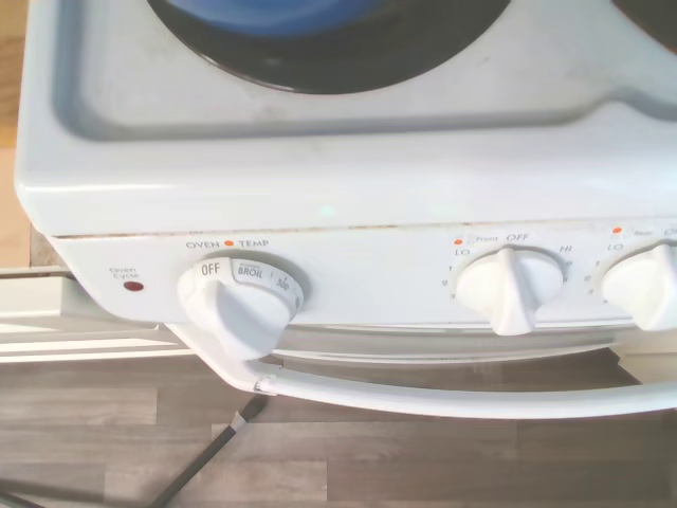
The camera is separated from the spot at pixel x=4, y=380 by 1187 mm.
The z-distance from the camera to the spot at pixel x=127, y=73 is 278 mm.
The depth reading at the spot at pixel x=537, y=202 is 268 mm.
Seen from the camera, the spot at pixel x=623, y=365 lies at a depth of 1054 mm.
